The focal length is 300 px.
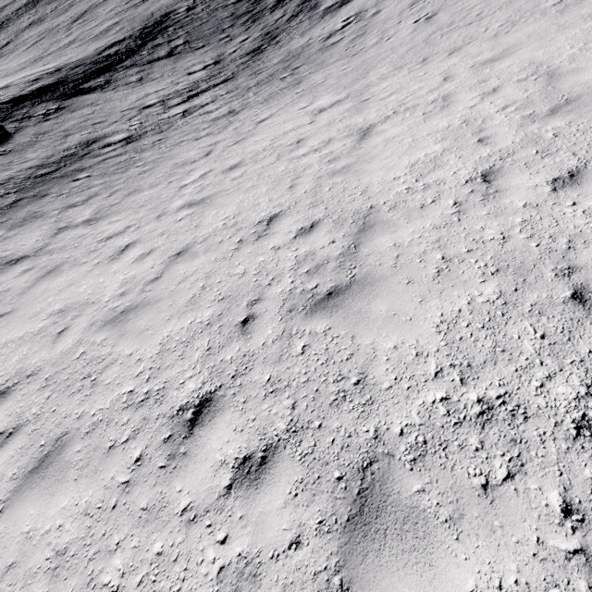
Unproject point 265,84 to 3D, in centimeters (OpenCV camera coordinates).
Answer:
(-157, -1101, 1542)

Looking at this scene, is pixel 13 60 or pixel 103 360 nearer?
pixel 103 360

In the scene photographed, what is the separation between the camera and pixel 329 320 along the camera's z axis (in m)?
4.14

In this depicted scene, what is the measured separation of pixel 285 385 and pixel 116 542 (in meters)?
2.27

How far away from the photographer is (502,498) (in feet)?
7.73

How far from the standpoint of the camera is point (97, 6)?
42.1 metres

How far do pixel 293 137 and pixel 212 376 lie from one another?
851 cm

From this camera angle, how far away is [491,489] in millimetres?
2410

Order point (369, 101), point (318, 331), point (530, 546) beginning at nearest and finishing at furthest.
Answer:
point (530, 546) → point (318, 331) → point (369, 101)

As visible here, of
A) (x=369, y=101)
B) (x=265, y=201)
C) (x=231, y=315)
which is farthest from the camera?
(x=369, y=101)

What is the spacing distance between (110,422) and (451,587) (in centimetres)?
411

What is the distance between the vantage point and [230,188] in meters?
8.49

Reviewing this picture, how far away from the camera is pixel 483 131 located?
6.15 meters

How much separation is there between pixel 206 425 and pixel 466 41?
13849 millimetres

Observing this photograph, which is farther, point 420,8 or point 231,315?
point 420,8

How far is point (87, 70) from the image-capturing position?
82.9ft

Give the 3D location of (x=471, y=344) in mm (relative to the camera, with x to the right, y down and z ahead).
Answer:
(1938, 537, 3273)

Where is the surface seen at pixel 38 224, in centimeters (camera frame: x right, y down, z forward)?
(-925, -257, 1062)

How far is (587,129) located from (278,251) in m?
5.70

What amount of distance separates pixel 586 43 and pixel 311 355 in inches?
389

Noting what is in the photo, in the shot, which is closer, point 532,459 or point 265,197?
point 532,459

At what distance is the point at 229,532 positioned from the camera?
9.06 ft

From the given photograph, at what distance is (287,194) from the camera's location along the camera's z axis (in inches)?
281
